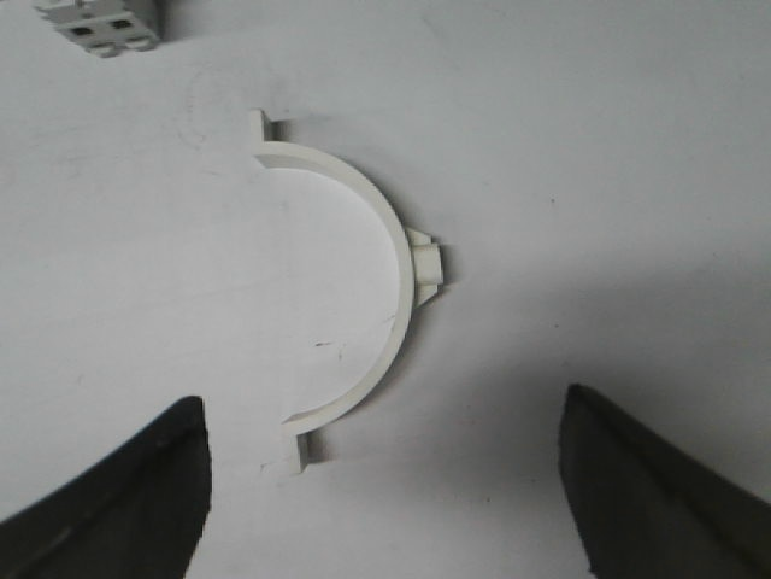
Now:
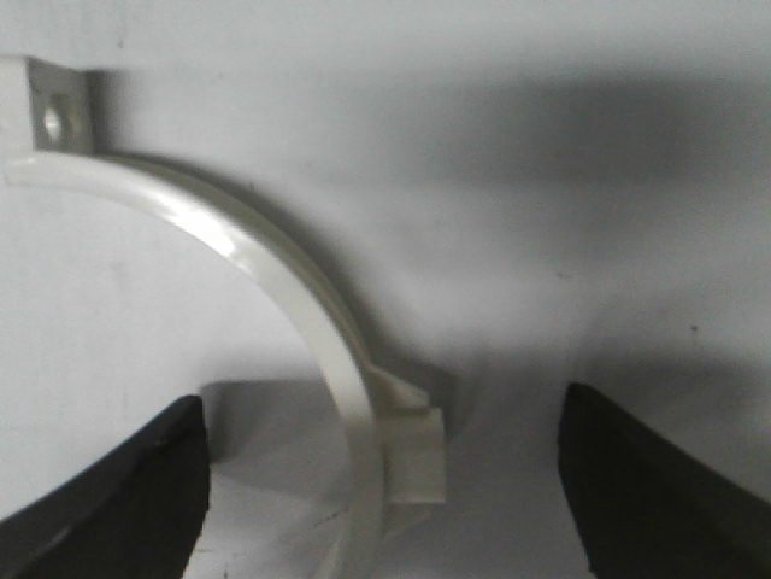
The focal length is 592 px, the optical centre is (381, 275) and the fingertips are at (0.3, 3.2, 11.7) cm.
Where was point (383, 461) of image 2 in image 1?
[414, 266]
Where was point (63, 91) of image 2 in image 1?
[267, 126]
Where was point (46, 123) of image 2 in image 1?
[266, 133]
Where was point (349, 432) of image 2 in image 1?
[399, 255]
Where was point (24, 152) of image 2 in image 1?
[260, 141]
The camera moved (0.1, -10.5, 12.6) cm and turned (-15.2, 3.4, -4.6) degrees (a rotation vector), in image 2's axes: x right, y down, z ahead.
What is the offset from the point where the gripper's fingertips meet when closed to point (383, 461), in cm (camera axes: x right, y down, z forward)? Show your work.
In image 1: (414, 266)
Lens distortion: small
With the camera's turn undone = (414, 266) rotated by (15.2, -3.4, 4.6) degrees = (386, 106)
Disparity in y = 106 - 461 = -355 px
Pixels from centre = 106 - 275 = -169 px
Depth = (focal length × move down - pixels from centre × move ahead) / disparity = (592 × (-10.5) - (-169) × 12.6) / (-355) = (-6216 - (-2129.4)) / (-355) = -4086.6 / (-355) = 11.5 cm
Right of the camera = (x - centre x) × depth / focal length = (383 - 381) × 11.5 / 592 = 0.0 cm
Down from the camera = (y - centre y) × depth / focal length = (461 - 275) × 11.5 / 592 = 3.6 cm
Offset = (right, down, depth) - fingertips = (0.0, 3.6, 11.5) - (0.3, 3.2, 11.7) = (-0.3, 0.4, -0.2) cm
Between the fingers? yes
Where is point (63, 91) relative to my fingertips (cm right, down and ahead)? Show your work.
In image 1: (267, 126)
Lens distortion: small
With the camera's turn undone = (267, 126) rotated by (15.2, -3.4, 4.6) degrees = (235, -73)
Disparity in x = 235 - 63 = 172 px
Pixels from centre = 235 - 381 = -146 px
Depth = (focal length × move right - pixels from centre × move ahead) / disparity = (592 × 0.1 - (-146) × 12.6) / 172 = (59.2 - (-1839.6)) / 172 = 1898.8 / 172 = 11.0 cm
Right of the camera = (x - centre x) × depth / focal length = (63 - 381) × 11.0 / 592 = -5.9 cm
Down from the camera = (y - centre y) × depth / focal length = (91 - 275) × 11.0 / 592 = -3.4 cm
Offset = (right, down, depth) - fingertips = (-5.9, -3.4, 11.0) - (0.3, 3.2, 11.7) = (-6.2, -6.6, -0.7) cm
Between the fingers? no
